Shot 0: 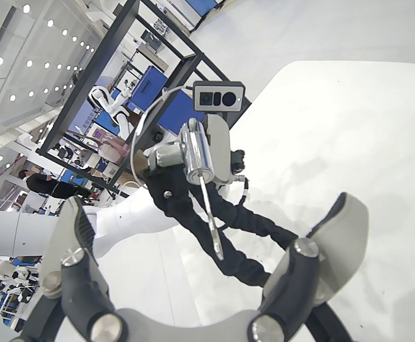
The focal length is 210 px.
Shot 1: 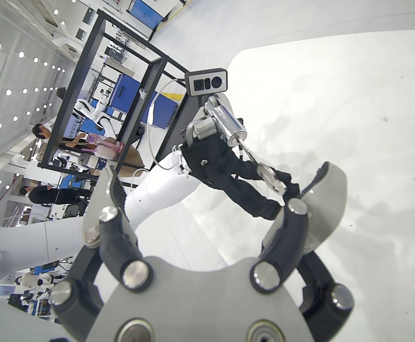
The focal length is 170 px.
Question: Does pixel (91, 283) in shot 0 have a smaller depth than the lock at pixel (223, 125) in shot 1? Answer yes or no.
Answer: yes

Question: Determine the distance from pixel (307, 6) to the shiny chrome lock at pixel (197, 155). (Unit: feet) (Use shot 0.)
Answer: 9.9 feet

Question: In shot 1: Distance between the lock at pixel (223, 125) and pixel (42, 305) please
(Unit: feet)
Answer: 18.1 feet

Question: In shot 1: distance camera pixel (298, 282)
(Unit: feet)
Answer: 1.0 feet

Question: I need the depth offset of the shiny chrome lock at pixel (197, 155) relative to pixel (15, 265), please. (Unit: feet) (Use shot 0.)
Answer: -11.5 feet

